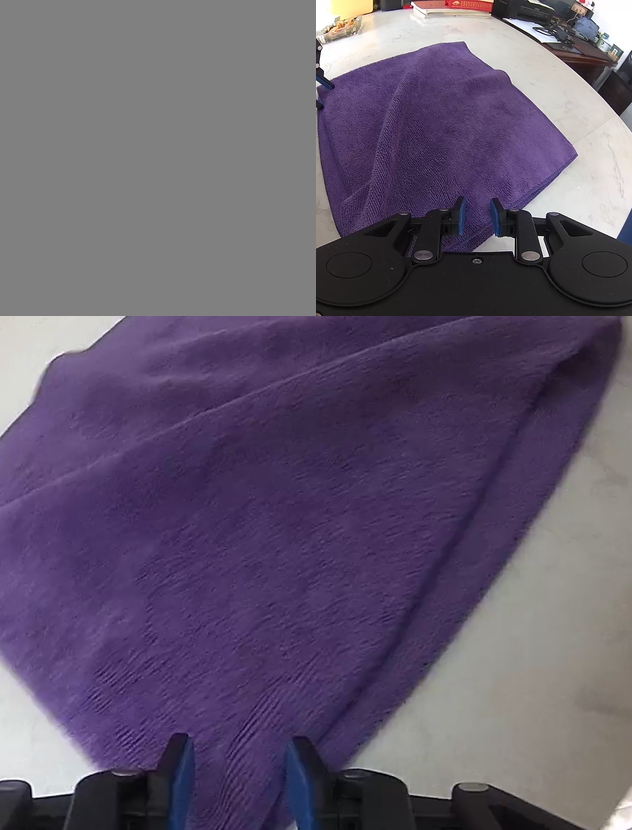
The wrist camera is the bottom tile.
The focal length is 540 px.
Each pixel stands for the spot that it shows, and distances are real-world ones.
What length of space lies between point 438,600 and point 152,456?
0.144 metres

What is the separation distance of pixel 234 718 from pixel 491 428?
155 millimetres

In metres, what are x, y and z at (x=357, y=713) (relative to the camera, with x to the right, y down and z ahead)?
(0.014, 0.045, 0.168)

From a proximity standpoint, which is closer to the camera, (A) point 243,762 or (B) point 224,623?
(A) point 243,762

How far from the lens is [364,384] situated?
0.234 meters

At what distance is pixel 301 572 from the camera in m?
0.197

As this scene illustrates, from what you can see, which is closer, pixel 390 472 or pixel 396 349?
pixel 390 472

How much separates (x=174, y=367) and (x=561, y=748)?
271 mm

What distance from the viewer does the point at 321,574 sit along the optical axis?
195mm

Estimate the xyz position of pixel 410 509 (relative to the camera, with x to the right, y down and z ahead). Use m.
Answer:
(0.036, -0.024, 0.201)

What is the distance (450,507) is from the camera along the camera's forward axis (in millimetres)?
198

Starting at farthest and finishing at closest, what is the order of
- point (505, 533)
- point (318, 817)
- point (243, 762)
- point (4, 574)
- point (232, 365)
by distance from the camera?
point (232, 365)
point (4, 574)
point (505, 533)
point (243, 762)
point (318, 817)

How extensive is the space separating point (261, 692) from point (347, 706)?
0.097 feet

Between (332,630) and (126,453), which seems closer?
(332,630)

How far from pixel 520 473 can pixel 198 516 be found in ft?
0.438

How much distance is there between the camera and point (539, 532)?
0.190 meters

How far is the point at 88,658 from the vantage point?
198 millimetres

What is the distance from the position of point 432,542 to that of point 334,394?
0.087m

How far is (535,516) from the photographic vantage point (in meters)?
0.193

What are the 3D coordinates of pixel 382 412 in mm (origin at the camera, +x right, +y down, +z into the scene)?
(31, -71, 230)

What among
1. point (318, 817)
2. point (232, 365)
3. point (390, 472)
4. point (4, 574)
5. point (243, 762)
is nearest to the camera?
point (318, 817)

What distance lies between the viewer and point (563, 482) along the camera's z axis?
197mm

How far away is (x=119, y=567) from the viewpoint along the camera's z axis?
0.716 feet
